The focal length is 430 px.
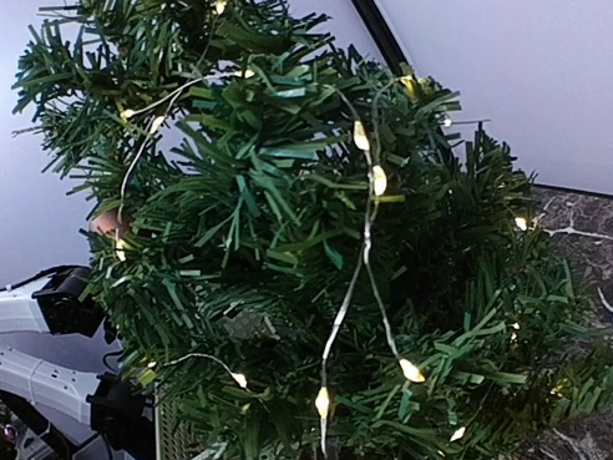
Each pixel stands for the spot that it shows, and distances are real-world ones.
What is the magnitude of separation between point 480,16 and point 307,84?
62.0cm

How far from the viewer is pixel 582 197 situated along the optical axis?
1.806 feet

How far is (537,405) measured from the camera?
129 millimetres

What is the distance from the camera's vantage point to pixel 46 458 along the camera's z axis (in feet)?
2.431

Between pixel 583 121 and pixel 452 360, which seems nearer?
pixel 452 360

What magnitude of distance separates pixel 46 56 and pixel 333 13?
76.5 centimetres

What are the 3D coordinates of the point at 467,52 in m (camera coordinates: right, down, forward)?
(0.270, -0.303, 0.648)

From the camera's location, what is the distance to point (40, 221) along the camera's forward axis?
649 millimetres

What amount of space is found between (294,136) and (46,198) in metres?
0.707

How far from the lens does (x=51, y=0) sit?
1.917 feet

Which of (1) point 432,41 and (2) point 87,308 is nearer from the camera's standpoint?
(2) point 87,308

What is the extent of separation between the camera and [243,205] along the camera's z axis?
0.114 meters

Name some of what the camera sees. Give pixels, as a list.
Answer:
- light string (354, 282)

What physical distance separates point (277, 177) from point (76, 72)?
8.6cm

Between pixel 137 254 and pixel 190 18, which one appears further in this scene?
pixel 137 254

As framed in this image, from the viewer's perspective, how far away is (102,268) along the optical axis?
148 millimetres

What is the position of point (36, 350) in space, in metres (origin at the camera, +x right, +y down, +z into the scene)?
(-0.521, 0.225, 0.685)

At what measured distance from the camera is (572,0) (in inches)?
16.25
